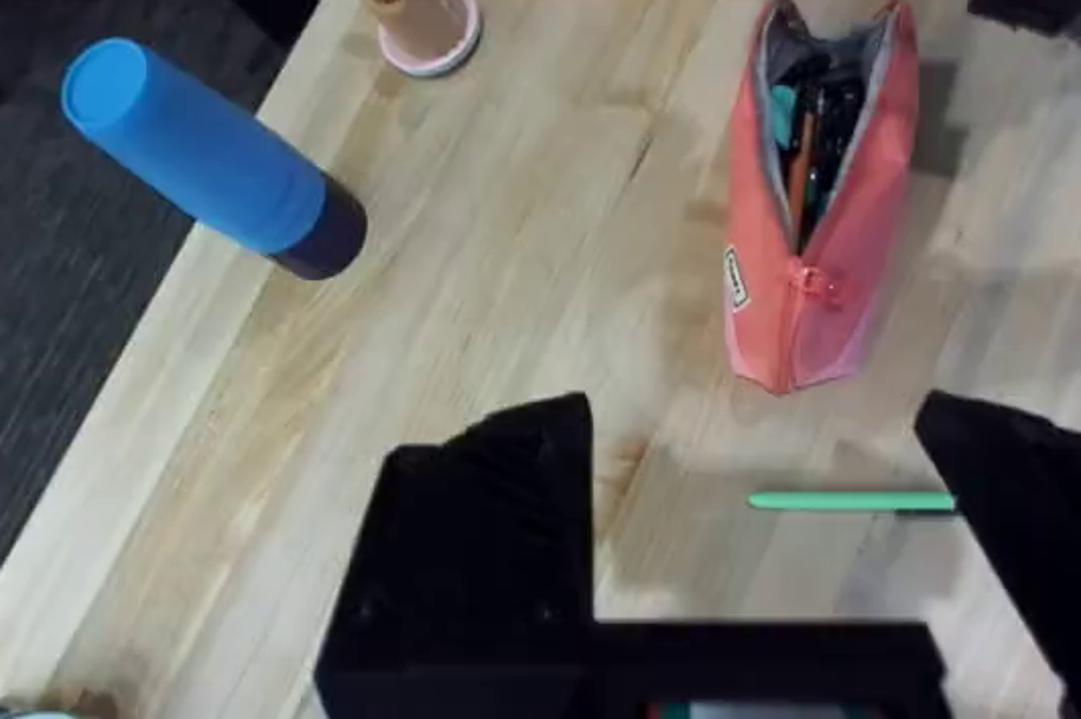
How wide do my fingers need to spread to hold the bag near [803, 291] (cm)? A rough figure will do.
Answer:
10 centimetres
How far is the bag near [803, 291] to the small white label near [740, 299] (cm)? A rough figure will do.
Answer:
6 centimetres
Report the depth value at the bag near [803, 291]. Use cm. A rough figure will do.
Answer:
38 centimetres
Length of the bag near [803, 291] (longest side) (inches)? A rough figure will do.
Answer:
9 inches
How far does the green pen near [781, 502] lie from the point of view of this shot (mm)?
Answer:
442 millimetres
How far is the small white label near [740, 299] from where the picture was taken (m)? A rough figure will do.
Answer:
0.43 metres
